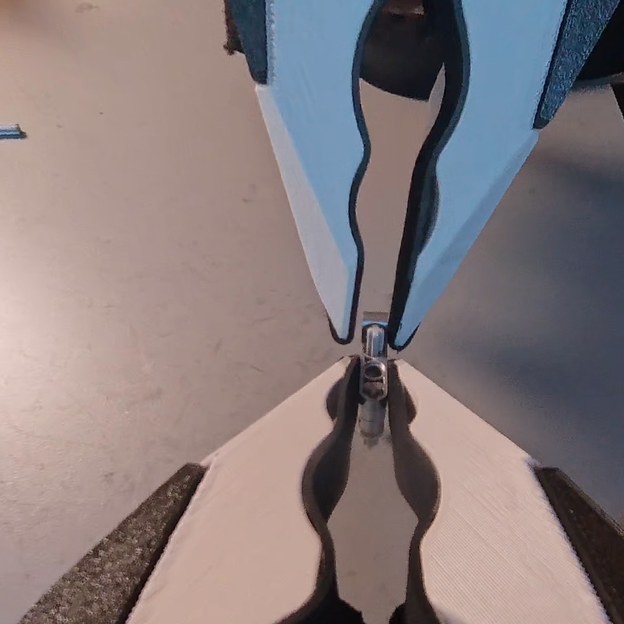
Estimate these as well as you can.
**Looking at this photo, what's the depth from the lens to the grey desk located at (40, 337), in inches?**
The range from the camera to the grey desk located at (40, 337) is 8.3 in.

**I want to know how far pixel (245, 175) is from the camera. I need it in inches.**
Pixel (245, 175) is at a depth of 10.3 in.

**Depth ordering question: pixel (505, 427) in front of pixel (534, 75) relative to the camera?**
No.

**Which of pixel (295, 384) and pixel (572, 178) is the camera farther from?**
Between pixel (295, 384) and pixel (572, 178), the greater distance from the camera belongs to pixel (572, 178).

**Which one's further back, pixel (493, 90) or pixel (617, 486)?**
Depth comparison of pixel (493, 90) and pixel (617, 486): the farther is pixel (617, 486).

